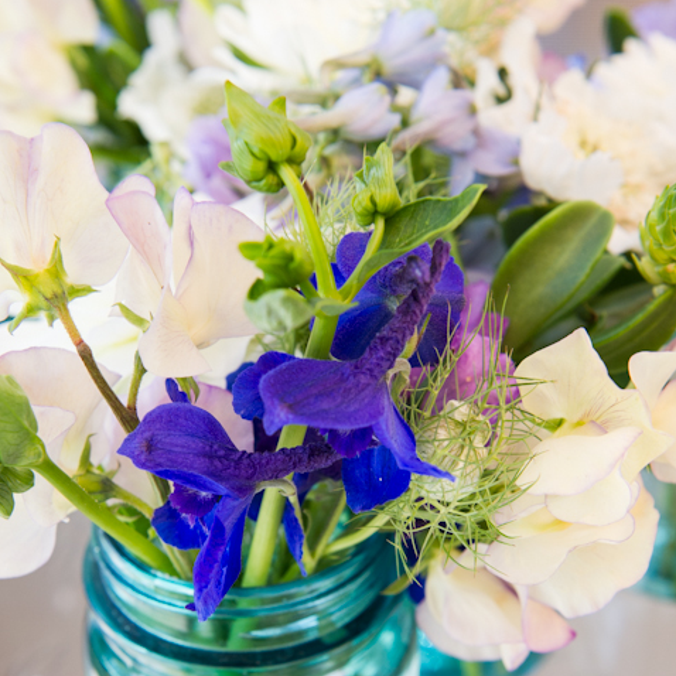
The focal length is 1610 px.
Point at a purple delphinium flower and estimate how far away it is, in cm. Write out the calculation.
Pixel: (351, 398)
Edge pixels: (328, 440), (436, 242)
Span in pixels = sqrt((436 - 328)^2 + (440 - 242)^2) = 226 px
Physical span ≈ 4.7 cm
Depth = focal length * physical span / span in pixels = 1610 * 4.7 / 226 = 33.5 cm
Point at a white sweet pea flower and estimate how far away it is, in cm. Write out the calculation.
Pixel: (185, 279)
Edge pixels: (142, 176), (210, 372)
Span in pixels = sqrt((210 - 142)^2 + (372 - 176)^2) = 207 px
Physical span ≈ 4.6 cm
Depth = focal length * physical span / span in pixels = 1610 * 4.6 / 207 = 35.8 cm
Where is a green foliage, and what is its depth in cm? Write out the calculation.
Pixel: (550, 269)
Edge pixels: (505, 342), (596, 205)
Span in pixels = sqrt((596 - 505)^2 + (342 - 205)^2) = 164 px
Physical span ≈ 4.4 cm
Depth = focal length * physical span / span in pixels = 1610 * 4.4 / 164 = 43.2 cm
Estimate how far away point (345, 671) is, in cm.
45.0
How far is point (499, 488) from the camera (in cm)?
38.1
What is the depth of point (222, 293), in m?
0.357
